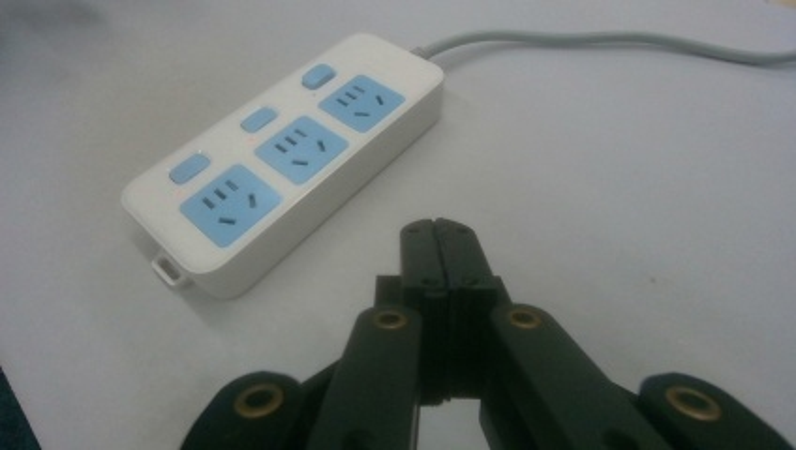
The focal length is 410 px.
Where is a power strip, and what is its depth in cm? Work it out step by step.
Pixel: (282, 160)
Opposite edges: (154, 258), (437, 67)
Apparent size = √((437 − 154)² + (258 − 67)²) = 341 px
Real size ≈ 17.6 cm
Distance from the camera = focal length × real size / apparent size = 410 × 17.6 / 341 = 21.2 cm
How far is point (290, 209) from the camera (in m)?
0.178
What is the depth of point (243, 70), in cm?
27.7
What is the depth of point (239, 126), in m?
0.206
